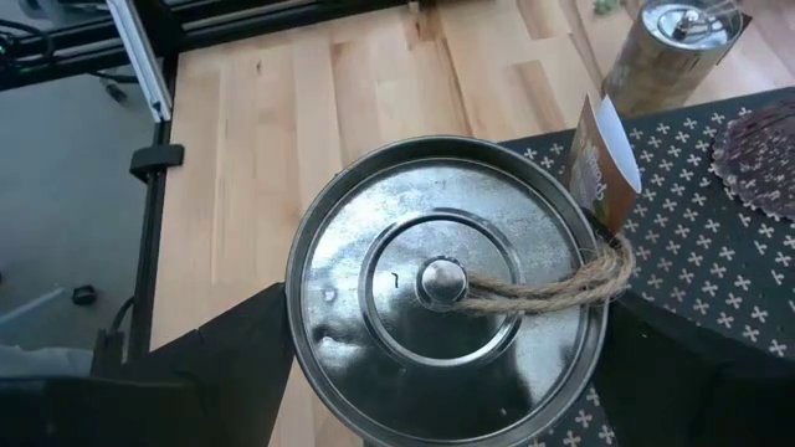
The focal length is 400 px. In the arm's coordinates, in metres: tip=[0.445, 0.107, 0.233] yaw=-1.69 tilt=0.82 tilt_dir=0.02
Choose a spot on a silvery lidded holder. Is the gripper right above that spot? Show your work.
Silvery lidded holder: pixel (447, 286)
Spot straight below the gripper: (433, 294)
Error right in the picture ≈ 0.003 m
Error up in the picture ≈ -0.003 m
Picture right, in the arm's axes = (cos(yaw), sin(yaw)) = (cos(-1.69), sin(-1.69)) = (-0.119, -0.993)
Picture up, in the arm's axes = (-sin(yaw), cos(yaw)) = (0.993, -0.119)
Move = error right × picture right + error up × picture up = 0.003 × (-0.119, -0.993) + (-0.003) × (0.993, -0.119) = (-0.003, -0.003) m
Target = tip + move = (0.445, 0.107) + (-0.003, -0.003) = (0.442, 0.104) m
Length of the move = √((-0.003)² + (-0.003)²) = 0.004 m
Lined up (within 0.02 m)? 0.004 < 0.02, so yes
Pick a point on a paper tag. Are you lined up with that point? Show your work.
Paper tag: pixel (603, 168)
Spot straight below the gripper: (433, 294)
Error right in the picture ≈ 0.042 m
Error up in the picture ≈ 0.024 m
Picture right, in the arm's axes = (cos(yaw), sin(yaw)) = (cos(-1.69), sin(-1.69)) = (-0.119, -0.993)
Picture up, in the arm's axes = (-sin(yaw), cos(yaw)) = (0.993, -0.119)
Move = error right × picture right + error up × picture up = 0.042 × (-0.119, -0.993) + 0.024 × (0.993, -0.119) = (0.019, -0.045) m
Target = tip + move = (0.445, 0.107) + (0.019, -0.045) = (0.464, 0.062) m
Length of the move = √(0.019² + (-0.045)²) = 0.049 m
Lined up (within 0.02 m)? 0.049 ≥ 0.02, so no
